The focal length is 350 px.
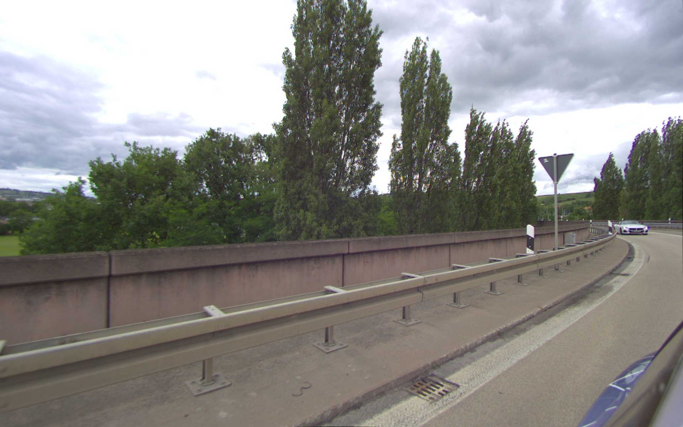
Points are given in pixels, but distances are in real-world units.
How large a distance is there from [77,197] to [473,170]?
32.8 m

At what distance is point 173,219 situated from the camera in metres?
18.8

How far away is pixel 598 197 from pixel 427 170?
225ft

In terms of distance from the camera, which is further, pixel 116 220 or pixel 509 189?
pixel 509 189

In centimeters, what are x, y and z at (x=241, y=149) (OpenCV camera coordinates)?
(-819, -492, 3038)

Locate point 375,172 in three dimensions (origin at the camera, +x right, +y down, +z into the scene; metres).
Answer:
(2.04, -1.87, 18.49)

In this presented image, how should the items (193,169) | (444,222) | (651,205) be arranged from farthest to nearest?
(651,205), (444,222), (193,169)

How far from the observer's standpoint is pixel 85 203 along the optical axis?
20.3 meters

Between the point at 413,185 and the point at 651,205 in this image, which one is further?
the point at 651,205

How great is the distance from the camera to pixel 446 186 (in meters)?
26.9

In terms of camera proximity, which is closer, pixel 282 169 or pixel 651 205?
pixel 282 169

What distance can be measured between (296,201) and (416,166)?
39.3ft

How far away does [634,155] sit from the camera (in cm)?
6753

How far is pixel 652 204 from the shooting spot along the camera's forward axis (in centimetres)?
5832

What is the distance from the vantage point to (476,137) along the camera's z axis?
1495 inches

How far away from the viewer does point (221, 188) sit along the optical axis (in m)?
31.9

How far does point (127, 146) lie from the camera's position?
890 inches

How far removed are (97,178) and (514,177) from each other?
43367 mm

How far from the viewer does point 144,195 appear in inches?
890

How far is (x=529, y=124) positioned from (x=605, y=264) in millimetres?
50279

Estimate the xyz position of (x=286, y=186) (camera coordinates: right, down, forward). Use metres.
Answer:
(-2.61, -1.10, 18.11)

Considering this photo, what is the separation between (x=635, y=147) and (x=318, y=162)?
7800 cm

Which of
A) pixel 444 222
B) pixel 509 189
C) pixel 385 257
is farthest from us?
pixel 509 189
